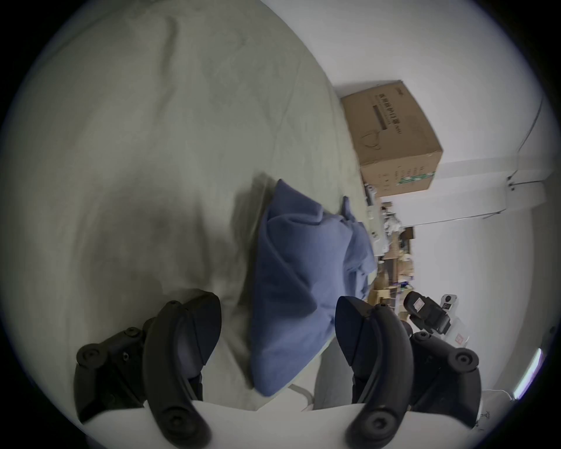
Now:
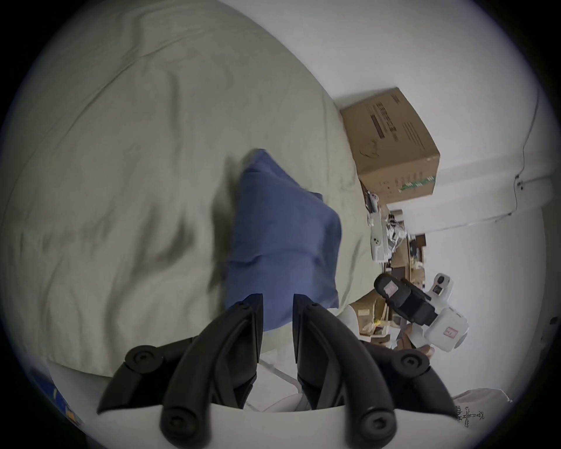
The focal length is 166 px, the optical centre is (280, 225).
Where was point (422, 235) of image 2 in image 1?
[411, 227]
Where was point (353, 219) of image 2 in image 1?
[359, 212]
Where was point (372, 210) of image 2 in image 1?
[370, 203]
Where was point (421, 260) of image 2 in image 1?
[409, 253]
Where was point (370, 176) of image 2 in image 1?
[370, 167]
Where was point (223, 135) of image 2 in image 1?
[235, 95]
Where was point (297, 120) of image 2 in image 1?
[310, 99]
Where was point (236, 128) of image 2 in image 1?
[251, 90]
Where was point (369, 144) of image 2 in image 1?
[370, 135]
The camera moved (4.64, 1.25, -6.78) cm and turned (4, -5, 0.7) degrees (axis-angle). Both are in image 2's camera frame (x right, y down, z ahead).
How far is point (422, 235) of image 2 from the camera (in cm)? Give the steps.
In image 1: (411, 227)
Lens distortion: too large to triangulate
Estimated depth ~ 217.3 cm
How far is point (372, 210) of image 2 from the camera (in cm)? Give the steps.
In image 1: (370, 203)
Lens distortion: too large to triangulate
Estimated depth ~ 96.6 cm
